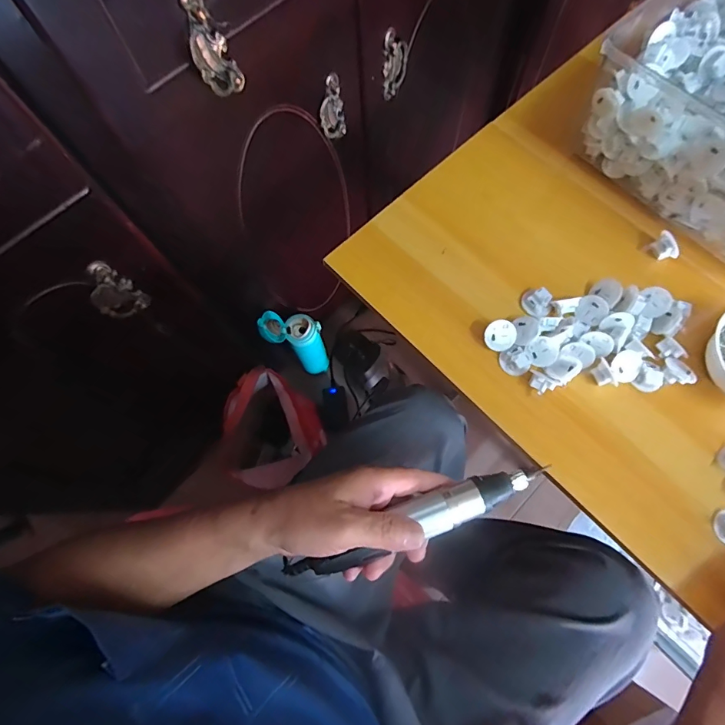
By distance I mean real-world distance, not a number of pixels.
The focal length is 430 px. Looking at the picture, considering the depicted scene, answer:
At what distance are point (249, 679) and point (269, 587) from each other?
114 millimetres

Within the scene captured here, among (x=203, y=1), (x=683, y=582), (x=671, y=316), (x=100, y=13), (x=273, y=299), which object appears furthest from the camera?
(x=273, y=299)

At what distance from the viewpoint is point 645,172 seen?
47.5cm

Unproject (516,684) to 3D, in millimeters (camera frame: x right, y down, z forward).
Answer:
(144, 301, 399)

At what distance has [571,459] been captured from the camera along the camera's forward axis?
42.6 cm

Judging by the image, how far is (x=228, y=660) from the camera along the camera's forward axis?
0.329m

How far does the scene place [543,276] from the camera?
1.672 feet

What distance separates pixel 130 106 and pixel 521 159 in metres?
0.418

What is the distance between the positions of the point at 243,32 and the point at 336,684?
1.949ft

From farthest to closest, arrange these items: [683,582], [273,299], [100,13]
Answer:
[273,299]
[683,582]
[100,13]

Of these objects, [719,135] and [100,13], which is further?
[719,135]

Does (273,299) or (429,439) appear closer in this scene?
(429,439)

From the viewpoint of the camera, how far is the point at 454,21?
1.863 ft

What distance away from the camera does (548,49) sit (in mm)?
752

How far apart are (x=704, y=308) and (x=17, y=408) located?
857 millimetres

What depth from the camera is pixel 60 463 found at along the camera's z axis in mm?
713

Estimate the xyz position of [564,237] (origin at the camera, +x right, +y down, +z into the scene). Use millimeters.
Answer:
(242, -150, 513)

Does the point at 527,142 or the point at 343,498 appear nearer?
the point at 343,498

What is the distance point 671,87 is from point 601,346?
27.0 cm

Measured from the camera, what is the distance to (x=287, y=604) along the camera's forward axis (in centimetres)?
43.8

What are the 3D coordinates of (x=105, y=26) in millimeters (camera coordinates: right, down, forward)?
(-185, -242, 308)

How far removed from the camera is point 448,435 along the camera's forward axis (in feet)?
1.557

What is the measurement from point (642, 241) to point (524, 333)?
7.71 inches
